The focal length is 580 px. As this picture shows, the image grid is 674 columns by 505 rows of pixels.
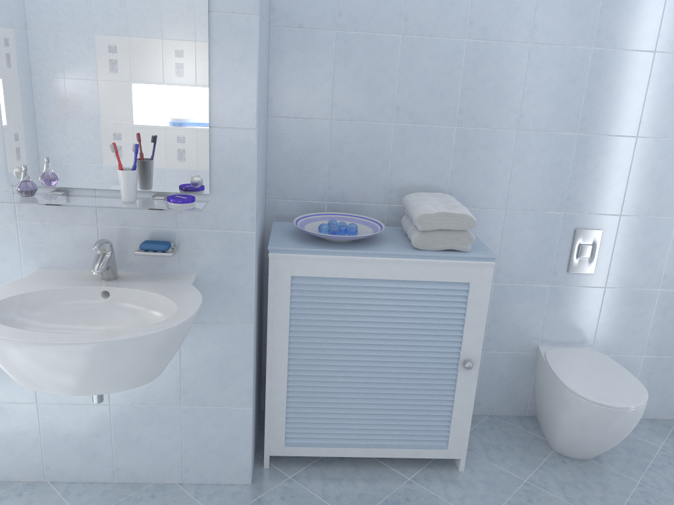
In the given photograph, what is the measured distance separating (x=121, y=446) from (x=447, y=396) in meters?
1.24

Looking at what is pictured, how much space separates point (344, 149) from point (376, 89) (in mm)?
266

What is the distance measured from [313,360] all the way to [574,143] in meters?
1.38

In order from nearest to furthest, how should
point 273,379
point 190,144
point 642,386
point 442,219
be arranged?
1. point 190,144
2. point 442,219
3. point 273,379
4. point 642,386

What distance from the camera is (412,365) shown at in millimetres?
2215

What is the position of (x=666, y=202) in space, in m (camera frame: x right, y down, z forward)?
(1.41, -0.22, 2.50)

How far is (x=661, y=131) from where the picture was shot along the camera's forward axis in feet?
7.89

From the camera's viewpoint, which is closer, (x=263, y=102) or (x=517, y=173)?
(x=263, y=102)

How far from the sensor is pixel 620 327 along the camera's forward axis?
8.77ft

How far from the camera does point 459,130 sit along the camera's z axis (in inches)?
93.0

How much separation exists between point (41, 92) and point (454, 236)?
141 cm

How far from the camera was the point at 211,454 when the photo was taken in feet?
7.13

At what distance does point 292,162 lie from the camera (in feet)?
7.75

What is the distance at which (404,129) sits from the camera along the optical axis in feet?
7.70

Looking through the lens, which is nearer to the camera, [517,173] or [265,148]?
[265,148]

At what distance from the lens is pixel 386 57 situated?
2260 millimetres

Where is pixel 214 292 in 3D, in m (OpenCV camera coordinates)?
(-0.42, 0.14, 1.98)

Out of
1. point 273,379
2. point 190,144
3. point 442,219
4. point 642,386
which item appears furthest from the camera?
point 642,386

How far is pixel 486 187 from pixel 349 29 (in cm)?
84

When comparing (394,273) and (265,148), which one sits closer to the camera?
(394,273)

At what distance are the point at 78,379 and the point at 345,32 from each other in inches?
60.5

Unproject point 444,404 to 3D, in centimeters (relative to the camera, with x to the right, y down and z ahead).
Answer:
(42, 59, 227)

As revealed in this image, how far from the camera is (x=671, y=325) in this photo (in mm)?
2681
